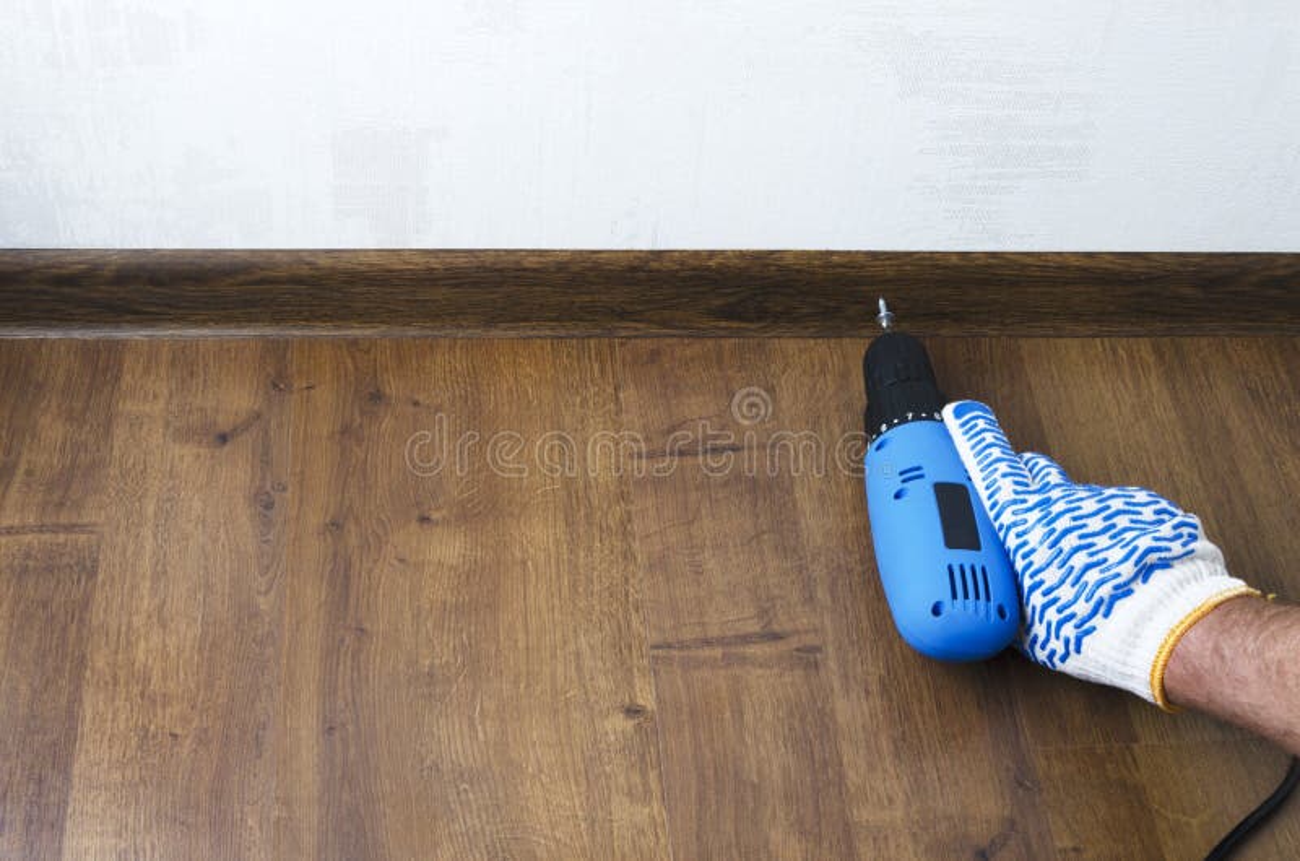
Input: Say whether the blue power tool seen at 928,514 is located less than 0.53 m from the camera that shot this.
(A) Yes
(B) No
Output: B
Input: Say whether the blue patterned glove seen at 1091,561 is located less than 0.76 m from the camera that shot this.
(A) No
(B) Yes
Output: A
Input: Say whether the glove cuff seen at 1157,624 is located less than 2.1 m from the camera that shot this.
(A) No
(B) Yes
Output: B
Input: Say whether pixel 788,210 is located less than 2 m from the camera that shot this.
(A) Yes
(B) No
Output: A
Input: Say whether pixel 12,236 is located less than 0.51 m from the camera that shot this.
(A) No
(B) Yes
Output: A
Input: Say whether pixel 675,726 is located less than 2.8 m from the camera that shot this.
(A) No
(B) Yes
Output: B
